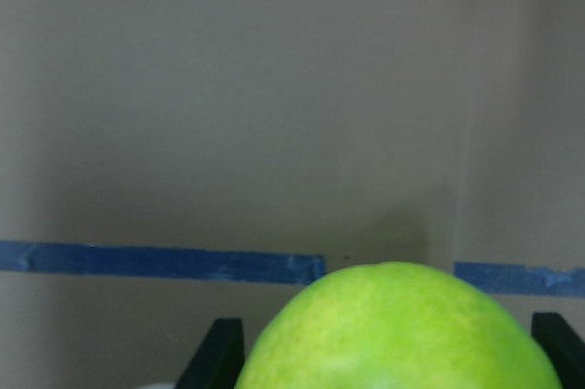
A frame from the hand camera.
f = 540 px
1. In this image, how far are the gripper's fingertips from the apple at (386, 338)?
I estimate 0.046 meters.
